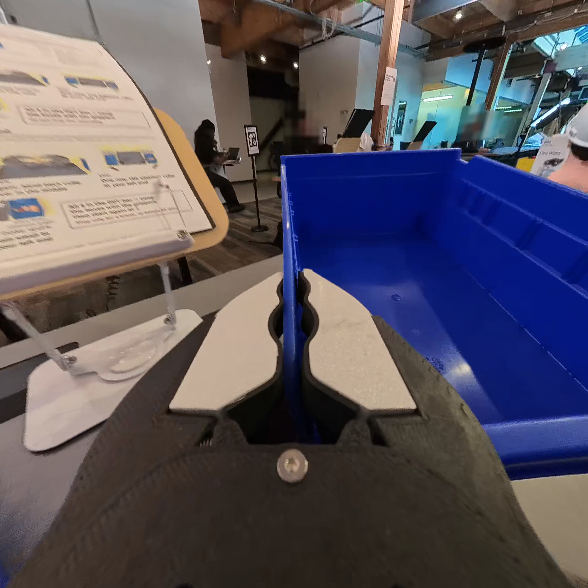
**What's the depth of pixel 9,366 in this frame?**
That's 36 cm.

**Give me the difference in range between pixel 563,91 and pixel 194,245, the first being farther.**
I'd say 456 cm.

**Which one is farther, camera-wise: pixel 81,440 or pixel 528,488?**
Pixel 81,440 is the more distant one.

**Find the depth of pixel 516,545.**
4 cm, roughly.

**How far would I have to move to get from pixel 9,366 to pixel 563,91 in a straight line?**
Just about 838 cm.

